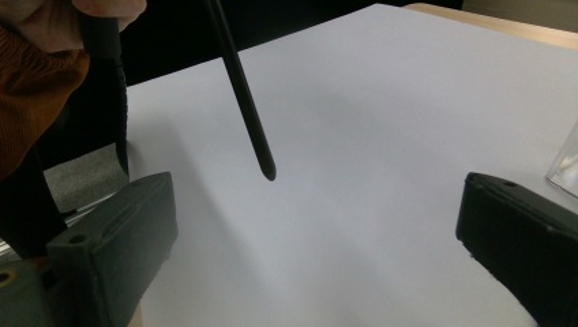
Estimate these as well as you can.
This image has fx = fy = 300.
Of the two, the spot at pixel (184, 263) and the spot at pixel (465, 108), the farther is the spot at pixel (465, 108).
The spot at pixel (316, 274) lies at a distance from the spot at pixel (184, 263) of about 0.096 m.
The spot at pixel (316, 274) is at a depth of 0.191 m.
Seen from the camera, of the spot at pixel (472, 228) and the spot at pixel (307, 71) the further one is the spot at pixel (307, 71).
Looking through the camera, the spot at pixel (372, 162) is about 0.256 m away.
The distance from the camera to the spot at pixel (85, 184) comes out to 1.285 m.
